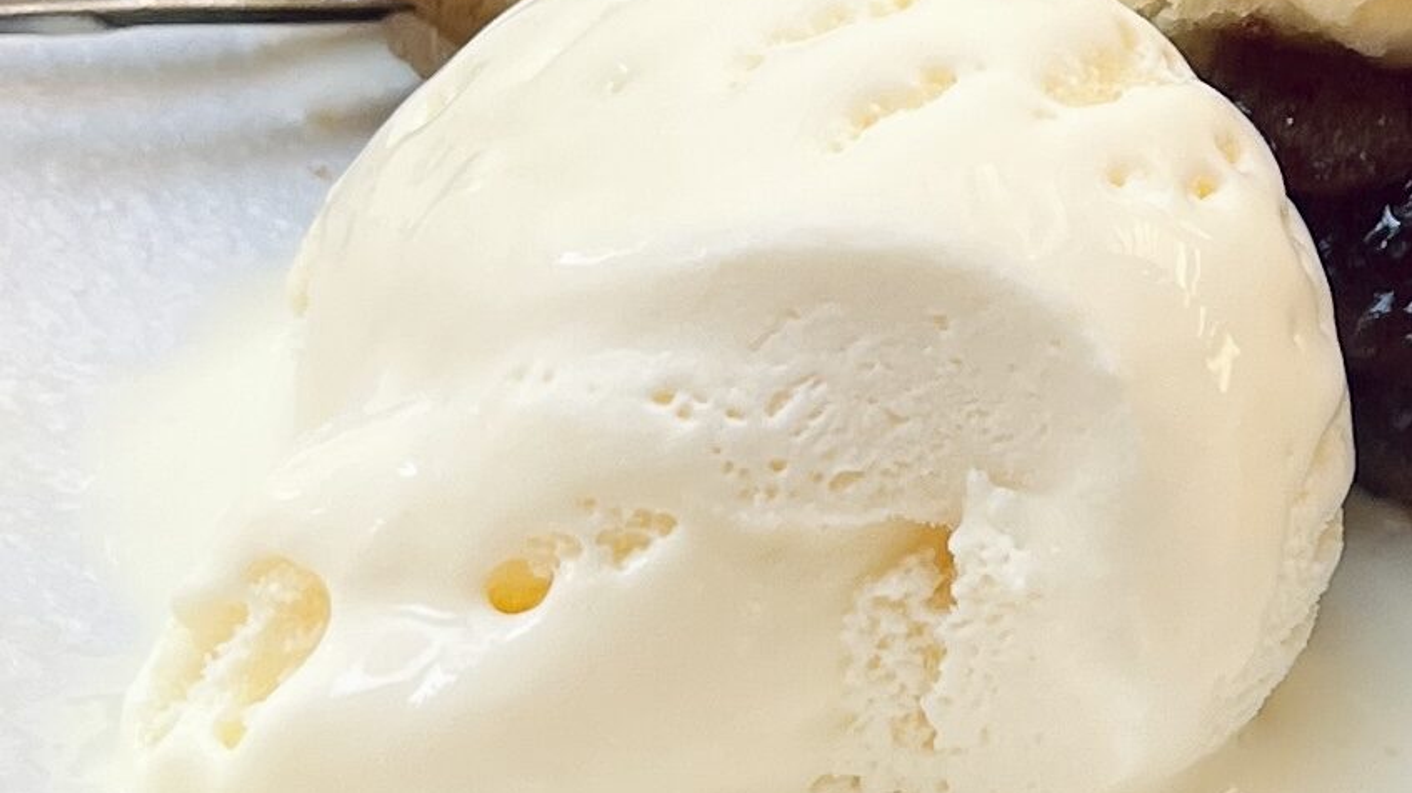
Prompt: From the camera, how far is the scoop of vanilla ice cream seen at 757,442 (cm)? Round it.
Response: 22 cm

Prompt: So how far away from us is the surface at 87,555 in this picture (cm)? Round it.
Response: 24 cm

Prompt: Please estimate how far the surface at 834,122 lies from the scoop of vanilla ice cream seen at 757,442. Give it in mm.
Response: 19 mm

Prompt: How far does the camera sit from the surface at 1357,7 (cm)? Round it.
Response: 24 cm

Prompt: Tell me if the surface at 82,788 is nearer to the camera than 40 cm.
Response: yes

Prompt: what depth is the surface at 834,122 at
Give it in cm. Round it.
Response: 23 cm

